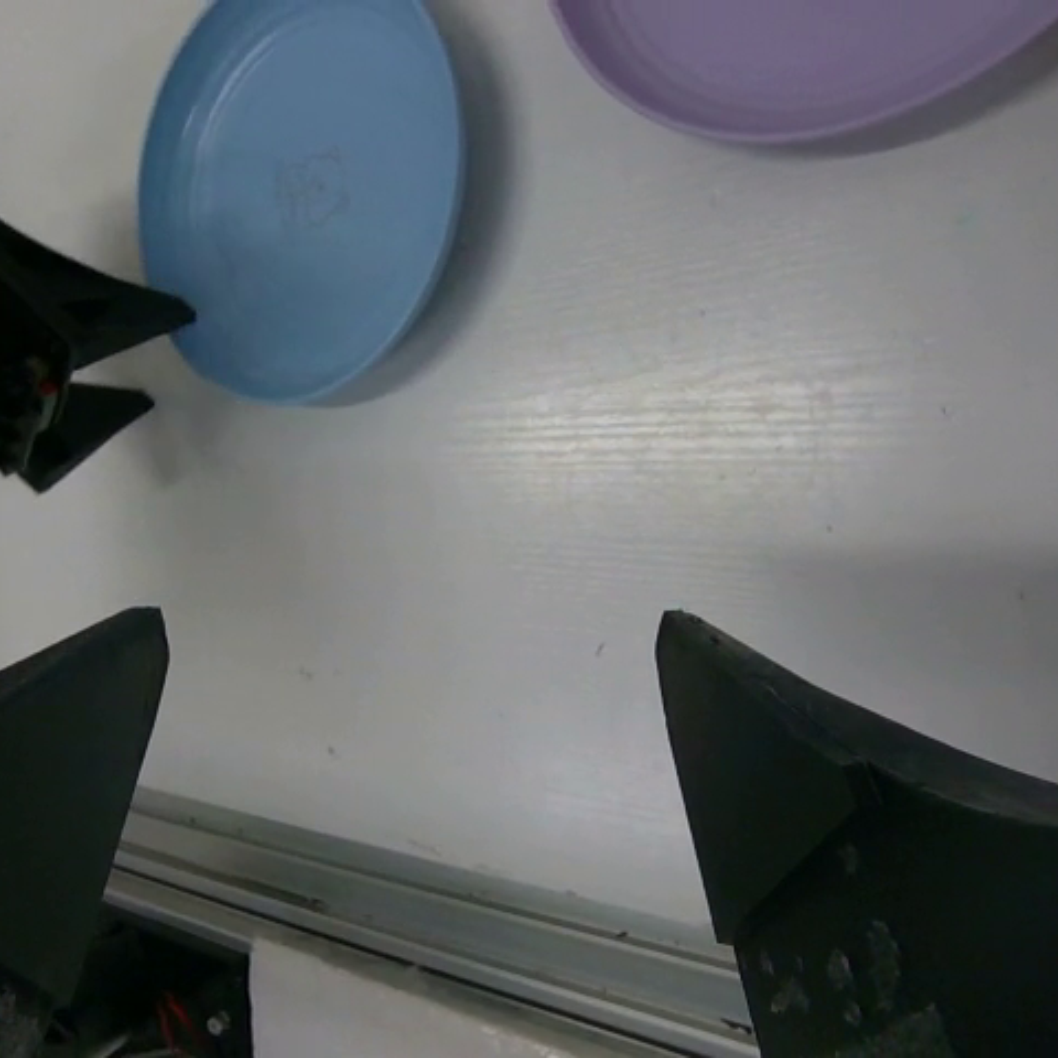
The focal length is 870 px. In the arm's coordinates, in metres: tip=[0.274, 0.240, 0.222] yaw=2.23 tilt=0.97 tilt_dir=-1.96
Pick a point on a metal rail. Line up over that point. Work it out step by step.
Metal rail: at (488, 904)
Going straight down, the gripper lands at: (759, 545)
Error right in the image: about -0.118 m
Error up in the image: about -0.173 m
Image right, in the arm's axes = (cos(yaw), sin(yaw)) = (cos(2.23), sin(2.23)) = (-0.612, 0.790)
Image up, in the arm's axes = (-sin(yaw), cos(yaw)) = (-0.790, -0.612)
Move = error right * image right + error up * image up = -0.118 * (-0.612, 0.790) + (-0.173) * (-0.790, -0.612) = (0.209, 0.013) m
New position = tip + move = (0.274, 0.240) + (0.209, 0.013) = (0.483, 0.253) m
Length of the move = sqrt(0.209^2 + 0.013^2) = 0.209 m
Lined up before the move (within 0.02 m)? 0.209 >= 0.02, so no
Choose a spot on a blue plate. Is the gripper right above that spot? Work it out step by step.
Blue plate: at (300, 186)
Going straight down, the gripper lands at: (759, 545)
Error right in the image: about -0.214 m
Error up in the image: about 0.162 m
Image right, in the arm's axes = (cos(yaw), sin(yaw)) = (cos(2.23), sin(2.23)) = (-0.612, 0.790)
Image up, in the arm's axes = (-sin(yaw), cos(yaw)) = (-0.790, -0.612)
Move = error right * image right + error up * image up = -0.214 * (-0.612, 0.790) + 0.162 * (-0.790, -0.612) = (0.003, -0.268) m
New position = tip + move = (0.274, 0.240) + (0.003, -0.268) = (0.277, -0.028) m
Length of the move = sqrt(0.003^2 + (-0.268)^2) = 0.268 m
Lined up (within 0.02 m)? 0.268 >= 0.02, so no
